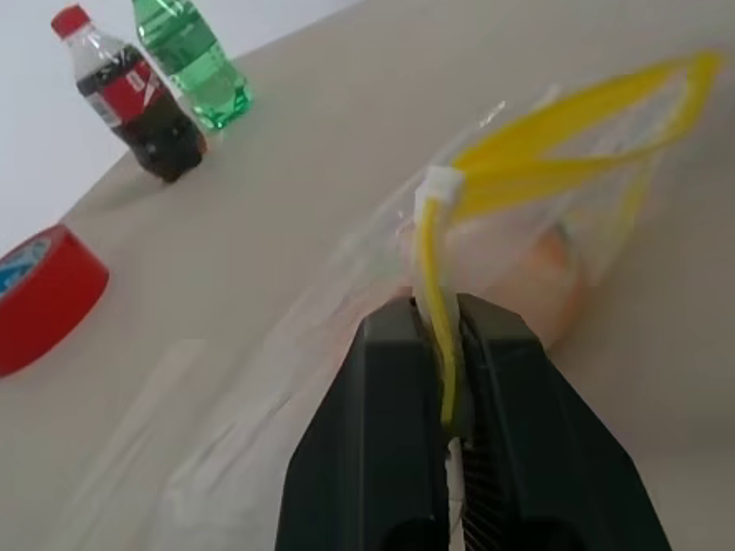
Between pixel (98,290) and pixel (502,445), the one that comes first in depth is pixel (502,445).
Going straight from pixel (598,253) to pixel (449,371) covers 141 mm.
Looking at pixel (134,500) and pixel (449,371), the one further back is pixel (134,500).
The range from the camera to pixel (598,253) is 206 mm.
The camera is separated from pixel (133,436) by 304 mm.
Pixel (462,426) appears at a camera distance of 76 mm.
Measured point to point, pixel (462,426) and pixel (134,500) are 230 mm apart.
